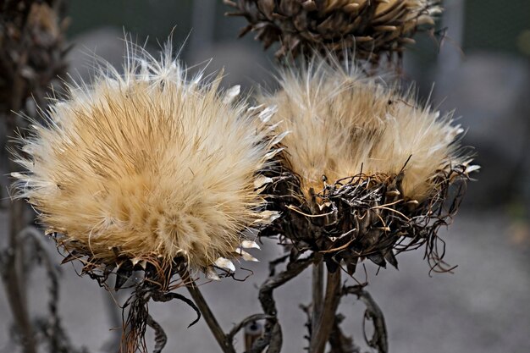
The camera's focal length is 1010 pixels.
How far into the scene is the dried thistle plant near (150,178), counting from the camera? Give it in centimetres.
41 centimeters
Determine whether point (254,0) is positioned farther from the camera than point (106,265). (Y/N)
Y
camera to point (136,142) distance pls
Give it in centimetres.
42 centimeters
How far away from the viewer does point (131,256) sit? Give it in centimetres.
41 centimeters
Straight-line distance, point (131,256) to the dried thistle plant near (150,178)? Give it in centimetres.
3 centimeters
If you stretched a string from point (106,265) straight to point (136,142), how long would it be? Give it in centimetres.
5 centimeters
